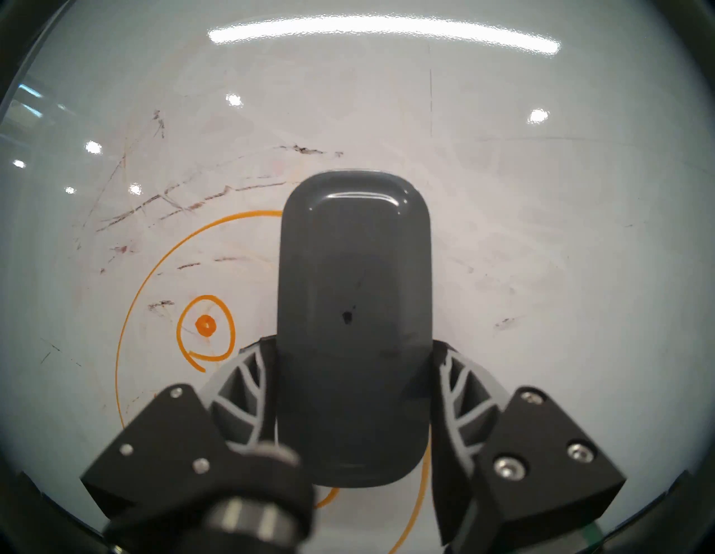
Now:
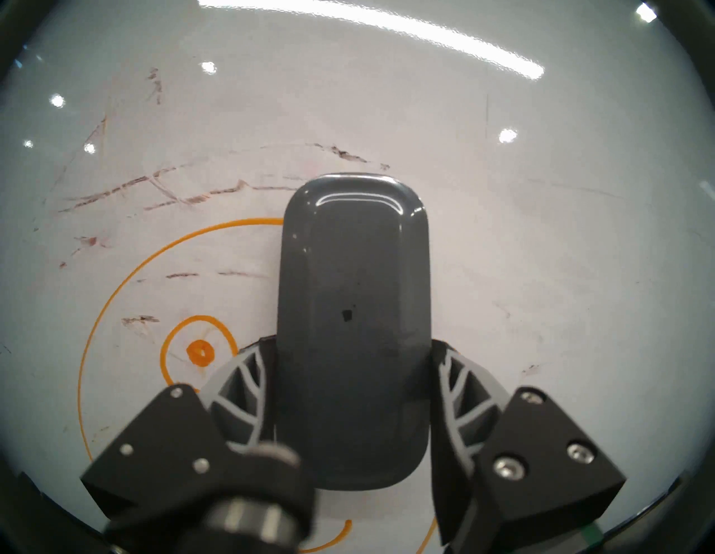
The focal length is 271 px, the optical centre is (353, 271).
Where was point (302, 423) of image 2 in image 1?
moved
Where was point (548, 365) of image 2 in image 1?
[526, 318]
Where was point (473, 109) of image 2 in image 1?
[417, 87]
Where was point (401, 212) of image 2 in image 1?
moved
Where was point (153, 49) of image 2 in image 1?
[153, 94]
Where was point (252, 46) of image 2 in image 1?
[227, 78]
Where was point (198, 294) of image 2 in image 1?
[201, 279]
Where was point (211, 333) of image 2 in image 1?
[212, 308]
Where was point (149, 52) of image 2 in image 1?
[150, 97]
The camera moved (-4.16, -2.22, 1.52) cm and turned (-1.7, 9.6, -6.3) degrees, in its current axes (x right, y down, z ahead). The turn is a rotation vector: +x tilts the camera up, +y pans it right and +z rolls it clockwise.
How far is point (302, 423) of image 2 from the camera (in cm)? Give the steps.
Match in image 1: it moved, so can't triangulate
Depth: about 10.1 cm
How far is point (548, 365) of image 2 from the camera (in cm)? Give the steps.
Match in image 1: (526, 318)
Lens distortion: too large to triangulate
Depth: about 13.4 cm
